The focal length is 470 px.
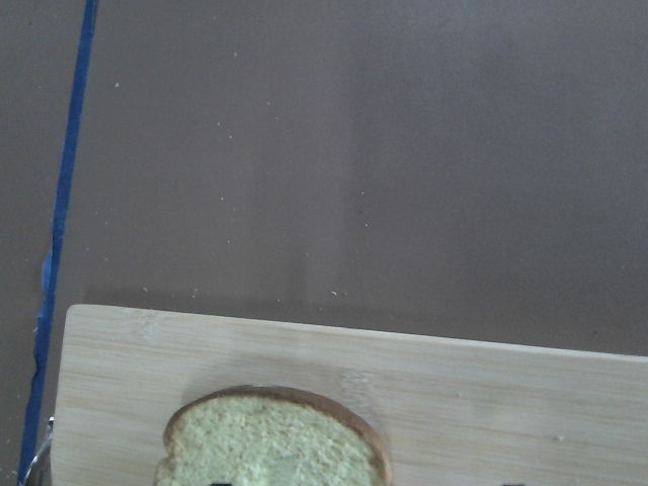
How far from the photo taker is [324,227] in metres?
0.25

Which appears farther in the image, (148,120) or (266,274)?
(148,120)

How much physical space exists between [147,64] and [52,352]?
0.18 m

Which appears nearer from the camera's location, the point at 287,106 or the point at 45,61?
the point at 287,106

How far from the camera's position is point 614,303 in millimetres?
213

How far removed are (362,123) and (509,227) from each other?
9.2 centimetres

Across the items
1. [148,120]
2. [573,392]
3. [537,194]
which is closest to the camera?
[573,392]

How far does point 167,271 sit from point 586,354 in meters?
0.21

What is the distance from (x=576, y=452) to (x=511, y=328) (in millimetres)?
57

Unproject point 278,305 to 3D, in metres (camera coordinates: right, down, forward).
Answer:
(-0.025, 0.034, 0.248)

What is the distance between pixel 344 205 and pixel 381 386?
0.09 meters

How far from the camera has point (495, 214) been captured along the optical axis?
229 millimetres

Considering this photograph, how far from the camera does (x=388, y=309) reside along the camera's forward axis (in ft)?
0.77

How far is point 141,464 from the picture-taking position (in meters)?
0.24

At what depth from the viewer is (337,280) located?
0.24m

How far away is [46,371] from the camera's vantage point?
0.27 meters

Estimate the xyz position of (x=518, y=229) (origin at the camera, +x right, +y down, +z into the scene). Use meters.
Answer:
(0.093, -0.006, 0.226)

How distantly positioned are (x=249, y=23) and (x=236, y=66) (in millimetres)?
26

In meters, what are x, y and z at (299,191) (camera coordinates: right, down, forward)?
(-0.014, -0.027, 0.252)

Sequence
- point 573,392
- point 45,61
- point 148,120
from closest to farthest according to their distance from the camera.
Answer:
point 573,392 → point 148,120 → point 45,61

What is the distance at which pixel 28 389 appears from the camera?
0.28 metres

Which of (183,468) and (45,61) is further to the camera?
(45,61)

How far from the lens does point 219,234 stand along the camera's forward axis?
0.26 m
